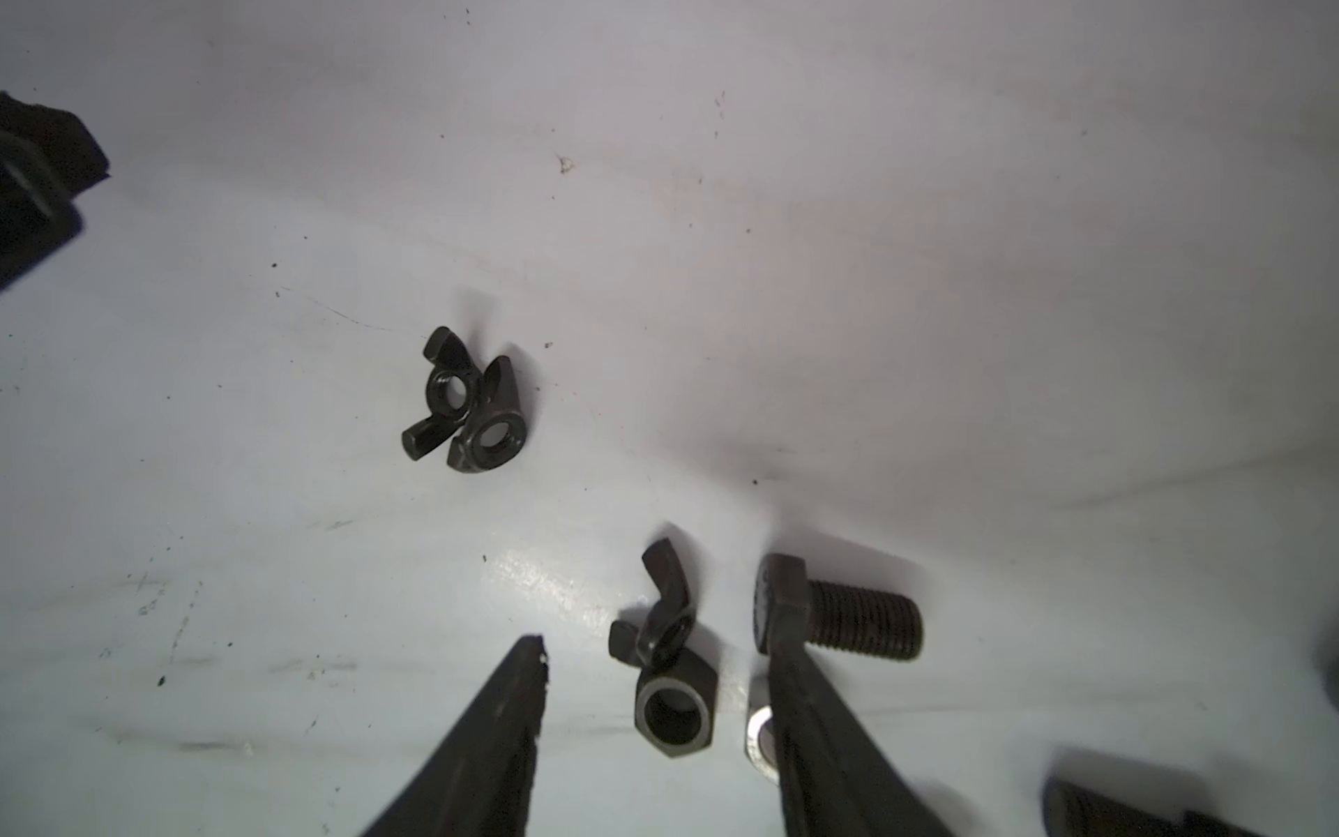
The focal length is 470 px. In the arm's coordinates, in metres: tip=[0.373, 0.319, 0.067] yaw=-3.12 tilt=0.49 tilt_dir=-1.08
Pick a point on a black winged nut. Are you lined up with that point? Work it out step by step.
Black winged nut: at (667, 595)
Going straight down, the gripper lands at: (694, 581)
Offset right in the image ≈ -0.007 m
Offset up in the image ≈ -0.002 m
Image right, in the arm's axes = (cos(yaw), sin(yaw)) = (cos(-3.12), sin(-3.12)) = (-1.000, -0.022)
Image up, in the arm's axes = (-sin(yaw), cos(yaw)) = (0.022, -1.000)
Move = offset right · image right + offset up · image up = -0.007 · (-1.000, -0.022) + (-0.002) · (0.022, -1.000) = (0.007, 0.002) m
Goal = tip + move = (0.373, 0.319) + (0.007, 0.002) = (0.380, 0.321) m
Distance to move = √(0.007² + 0.002²) = 0.007 m
Lined up (within 0.02 m)? 0.007 < 0.02, so yes
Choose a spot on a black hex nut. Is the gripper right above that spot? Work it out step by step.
Black hex nut: at (676, 713)
Going straight down, the gripper lands at: (694, 581)
Offset right in the image ≈ -0.005 m
Offset up in the image ≈ -0.039 m
Image right, in the arm's axes = (cos(yaw), sin(yaw)) = (cos(-3.12), sin(-3.12)) = (-1.000, -0.022)
Image up, in the arm's axes = (-sin(yaw), cos(yaw)) = (0.022, -1.000)
Move = offset right · image right + offset up · image up = -0.005 · (-1.000, -0.022) + (-0.039) · (0.022, -1.000) = (0.004, 0.039) m
Goal = tip + move = (0.373, 0.319) + (0.004, 0.039) = (0.377, 0.358) m
Distance to move = √(0.004² + 0.039²) = 0.039 m
Lined up (within 0.02 m)? 0.039 ≥ 0.02, so no
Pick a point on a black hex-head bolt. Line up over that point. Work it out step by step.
Black hex-head bolt: at (840, 614)
Going straight down, the gripper lands at: (694, 581)
Offset right in the image ≈ 0.040 m
Offset up in the image ≈ 0.000 m
Image right, in the arm's axes = (cos(yaw), sin(yaw)) = (cos(-3.12), sin(-3.12)) = (-1.000, -0.022)
Image up, in the arm's axes = (-sin(yaw), cos(yaw)) = (0.022, -1.000)
Move = offset right · image right + offset up · image up = 0.040 · (-1.000, -0.022) + 0.000 · (0.022, -1.000) = (-0.040, -0.001) m
Goal = tip + move = (0.373, 0.319) + (-0.040, -0.001) = (0.333, 0.318) m
Distance to move = √((-0.040)² + (-0.001)²) = 0.040 m
Lined up before moving (within 0.02 m)? 0.040 ≥ 0.02, so no
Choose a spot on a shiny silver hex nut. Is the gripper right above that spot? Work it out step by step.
Shiny silver hex nut: at (758, 730)
Going straight down, the gripper lands at: (694, 581)
Offset right in the image ≈ 0.020 m
Offset up in the image ≈ -0.037 m
Image right, in the arm's axes = (cos(yaw), sin(yaw)) = (cos(-3.12), sin(-3.12)) = (-1.000, -0.022)
Image up, in the arm's axes = (-sin(yaw), cos(yaw)) = (0.022, -1.000)
Move = offset right · image right + offset up · image up = 0.020 · (-1.000, -0.022) + (-0.037) · (0.022, -1.000) = (-0.021, 0.037) m
Goal = tip + move = (0.373, 0.319) + (-0.021, 0.037) = (0.352, 0.356) m
Distance to move = √((-0.021)² + 0.037²) = 0.043 m
Lined up (within 0.02 m)? 0.043 ≥ 0.02, so no
